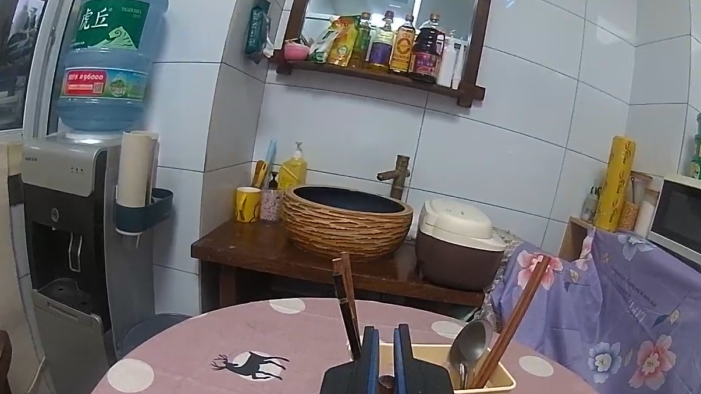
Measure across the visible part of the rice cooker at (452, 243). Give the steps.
Actual span ~ 22.5 cm
Edges: (416, 235), (502, 256)
Apparent span = sqrt((502 - 416)**2 + (256 - 235)**2) = 89 px
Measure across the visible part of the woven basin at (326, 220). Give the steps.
Actual span ~ 34.6 cm
Edges: (282, 215), (407, 230)
Apparent span = sqrt((407 - 282)**2 + (230 - 215)**2) = 126 px
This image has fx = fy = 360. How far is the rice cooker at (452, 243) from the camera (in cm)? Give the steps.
Depth = focal length * actual span / apparent span = 360 * 22.5 / 89 = 91.0 cm
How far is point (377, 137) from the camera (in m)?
1.236
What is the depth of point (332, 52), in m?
1.062
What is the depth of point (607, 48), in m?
1.141
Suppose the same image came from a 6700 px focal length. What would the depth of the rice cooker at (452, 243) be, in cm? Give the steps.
Depth = focal length * actual span / apparent span = 6700 * 22.5 / 89 = 1693.8 cm
